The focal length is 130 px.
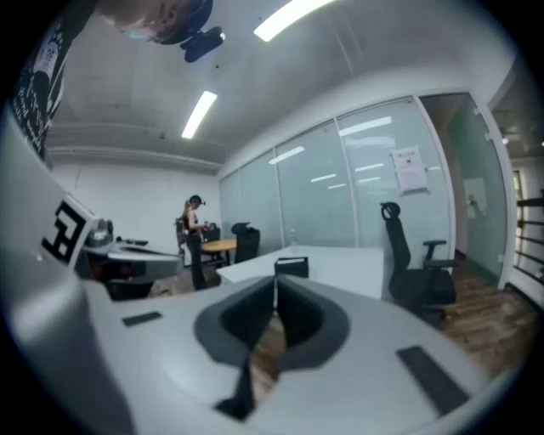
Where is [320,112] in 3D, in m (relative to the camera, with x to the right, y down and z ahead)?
(0.666, -1.538, 1.542)

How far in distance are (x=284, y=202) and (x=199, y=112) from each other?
2.059m

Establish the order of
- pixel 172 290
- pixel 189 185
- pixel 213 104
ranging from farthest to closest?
pixel 189 185
pixel 213 104
pixel 172 290

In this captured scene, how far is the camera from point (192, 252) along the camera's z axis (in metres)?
1.792

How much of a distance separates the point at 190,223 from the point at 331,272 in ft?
6.619

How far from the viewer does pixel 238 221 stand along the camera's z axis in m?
2.914

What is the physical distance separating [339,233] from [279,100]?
2520 millimetres

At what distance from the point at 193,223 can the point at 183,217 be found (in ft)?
0.889

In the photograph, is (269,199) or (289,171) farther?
(269,199)

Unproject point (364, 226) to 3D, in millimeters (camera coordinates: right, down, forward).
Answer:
(1003, 126, 1267)

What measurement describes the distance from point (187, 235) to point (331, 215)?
85.86 inches

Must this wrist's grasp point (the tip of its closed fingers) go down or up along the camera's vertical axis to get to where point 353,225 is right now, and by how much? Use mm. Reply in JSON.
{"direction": "down", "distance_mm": 67}

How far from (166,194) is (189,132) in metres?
1.732

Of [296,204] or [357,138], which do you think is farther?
[296,204]

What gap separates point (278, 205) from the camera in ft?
6.905

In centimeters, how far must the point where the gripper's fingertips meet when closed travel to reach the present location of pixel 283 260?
71.2

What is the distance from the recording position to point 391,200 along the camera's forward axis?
106.5 centimetres

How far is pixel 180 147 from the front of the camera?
2.736m

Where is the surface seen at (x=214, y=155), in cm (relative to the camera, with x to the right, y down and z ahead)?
(-188.1, -184.4, 351.8)

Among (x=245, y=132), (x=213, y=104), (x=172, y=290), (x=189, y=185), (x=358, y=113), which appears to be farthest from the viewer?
(x=189, y=185)

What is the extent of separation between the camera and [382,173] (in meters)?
1.112

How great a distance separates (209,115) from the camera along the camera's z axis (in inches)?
83.38

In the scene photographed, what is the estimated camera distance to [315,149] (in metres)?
1.632

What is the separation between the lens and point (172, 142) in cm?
246.7

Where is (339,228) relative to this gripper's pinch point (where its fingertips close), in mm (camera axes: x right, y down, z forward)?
(792, 104, 1351)

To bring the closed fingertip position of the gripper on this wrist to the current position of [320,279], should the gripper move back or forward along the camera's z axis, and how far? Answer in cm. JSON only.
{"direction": "forward", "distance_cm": 52.5}

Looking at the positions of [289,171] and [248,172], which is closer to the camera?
[289,171]
